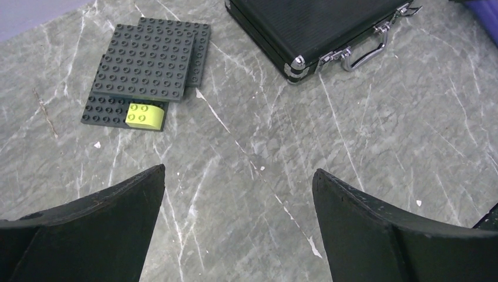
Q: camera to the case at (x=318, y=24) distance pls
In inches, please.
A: 15.7 in from the camera.
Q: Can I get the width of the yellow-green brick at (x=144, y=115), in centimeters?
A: Something like 3.8 cm.
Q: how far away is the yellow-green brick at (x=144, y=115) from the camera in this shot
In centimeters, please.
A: It's about 37.9 cm away.
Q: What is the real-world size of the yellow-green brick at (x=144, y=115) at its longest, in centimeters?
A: Best guess, 5.4 cm.
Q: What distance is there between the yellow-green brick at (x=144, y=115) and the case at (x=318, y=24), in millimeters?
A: Somewhere around 305 mm.
